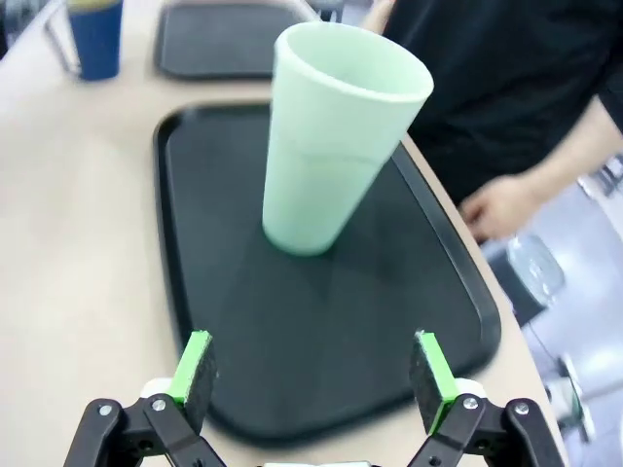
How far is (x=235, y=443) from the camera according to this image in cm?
19.5

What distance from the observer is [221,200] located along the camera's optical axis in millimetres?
306

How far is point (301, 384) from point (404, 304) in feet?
0.366

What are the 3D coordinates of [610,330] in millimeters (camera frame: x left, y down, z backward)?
(-1723, 514, -1455)

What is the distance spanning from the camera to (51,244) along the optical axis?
0.805ft

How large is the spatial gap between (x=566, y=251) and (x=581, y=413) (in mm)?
993

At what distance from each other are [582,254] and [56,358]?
95.27 inches

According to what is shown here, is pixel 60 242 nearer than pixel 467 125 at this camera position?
Yes

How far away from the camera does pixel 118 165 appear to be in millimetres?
306

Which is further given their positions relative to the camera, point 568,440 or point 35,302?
point 568,440

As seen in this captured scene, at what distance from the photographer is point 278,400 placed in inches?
8.79

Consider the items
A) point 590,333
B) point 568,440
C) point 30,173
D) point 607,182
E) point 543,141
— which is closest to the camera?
point 30,173

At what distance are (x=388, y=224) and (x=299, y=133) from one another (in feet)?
0.553

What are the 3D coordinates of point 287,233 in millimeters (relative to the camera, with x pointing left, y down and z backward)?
(19, -6, -274)

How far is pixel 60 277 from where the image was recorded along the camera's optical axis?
0.766 feet

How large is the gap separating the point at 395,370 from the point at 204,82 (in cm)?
40.0

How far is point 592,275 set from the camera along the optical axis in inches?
65.08

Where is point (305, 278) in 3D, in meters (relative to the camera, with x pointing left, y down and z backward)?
(0.006, 0.030, -0.281)

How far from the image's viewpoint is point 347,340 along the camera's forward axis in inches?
10.20

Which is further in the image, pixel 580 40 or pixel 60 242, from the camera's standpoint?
pixel 580 40

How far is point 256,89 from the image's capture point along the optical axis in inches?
16.53

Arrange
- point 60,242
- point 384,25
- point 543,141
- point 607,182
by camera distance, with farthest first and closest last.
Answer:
point 607,182, point 384,25, point 543,141, point 60,242

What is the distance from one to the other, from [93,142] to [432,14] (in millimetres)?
456
